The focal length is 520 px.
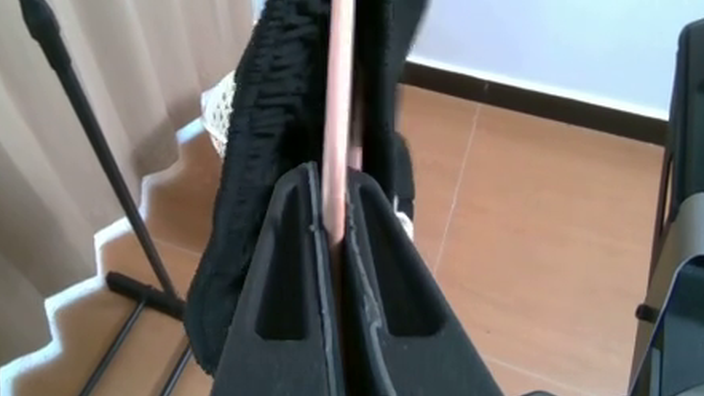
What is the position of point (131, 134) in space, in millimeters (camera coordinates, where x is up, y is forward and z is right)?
(156, 1225, -543)

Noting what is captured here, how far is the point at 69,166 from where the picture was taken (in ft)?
3.511

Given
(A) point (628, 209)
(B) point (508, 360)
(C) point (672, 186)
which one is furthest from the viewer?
(A) point (628, 209)

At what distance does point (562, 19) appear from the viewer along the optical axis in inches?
53.54

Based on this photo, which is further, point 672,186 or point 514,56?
point 514,56

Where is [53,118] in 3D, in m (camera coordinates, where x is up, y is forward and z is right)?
(0.159, 0.978, -0.599)

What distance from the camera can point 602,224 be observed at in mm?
1357

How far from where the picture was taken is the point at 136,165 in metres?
1.291

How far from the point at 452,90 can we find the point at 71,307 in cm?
121.4

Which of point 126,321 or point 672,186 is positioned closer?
point 672,186

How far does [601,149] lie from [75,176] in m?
1.357

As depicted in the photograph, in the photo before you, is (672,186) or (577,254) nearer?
(672,186)

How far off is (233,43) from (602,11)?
1.006 m

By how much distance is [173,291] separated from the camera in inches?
43.35

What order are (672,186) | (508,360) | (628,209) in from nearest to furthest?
1. (672,186)
2. (508,360)
3. (628,209)

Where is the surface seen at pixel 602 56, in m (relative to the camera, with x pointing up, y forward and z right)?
(0.356, 1.397, 0.623)

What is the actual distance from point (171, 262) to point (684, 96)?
1.120 meters

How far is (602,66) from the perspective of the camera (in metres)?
1.415

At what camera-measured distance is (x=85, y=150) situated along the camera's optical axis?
1.089 metres

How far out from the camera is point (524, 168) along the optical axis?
1.462 metres

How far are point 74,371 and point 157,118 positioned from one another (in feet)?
2.061

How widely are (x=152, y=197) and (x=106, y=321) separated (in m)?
0.378

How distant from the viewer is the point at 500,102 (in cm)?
158.8
